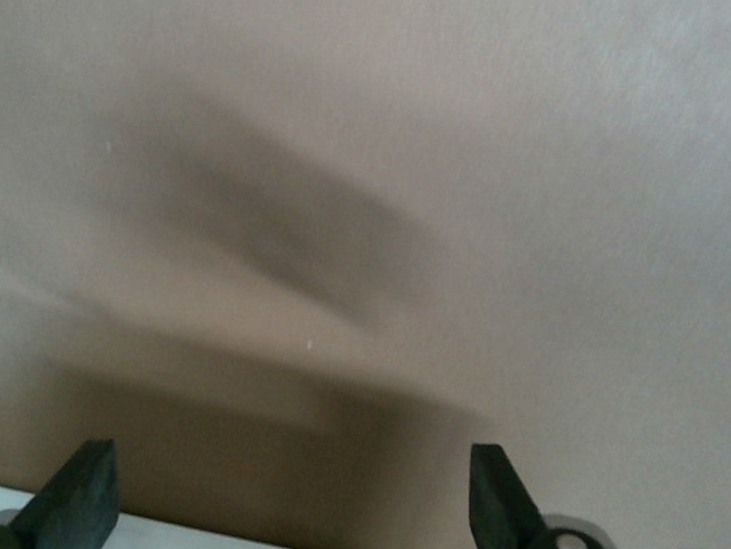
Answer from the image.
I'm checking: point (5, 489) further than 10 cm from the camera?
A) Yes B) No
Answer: A
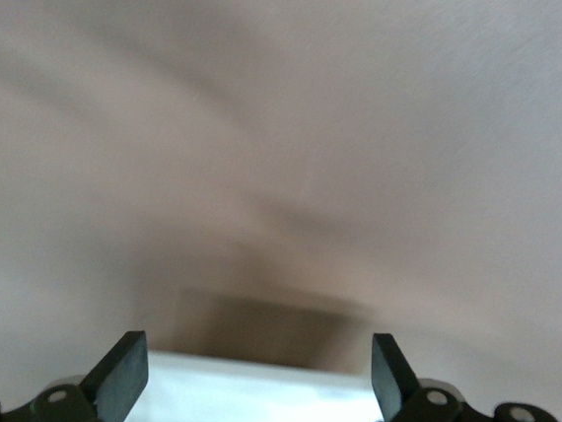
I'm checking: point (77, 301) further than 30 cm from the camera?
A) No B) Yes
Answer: B
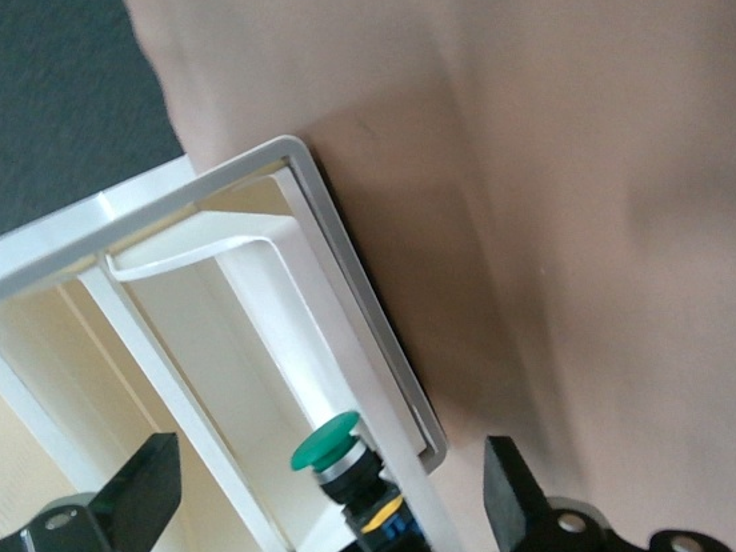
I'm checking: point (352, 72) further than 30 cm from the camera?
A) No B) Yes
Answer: A
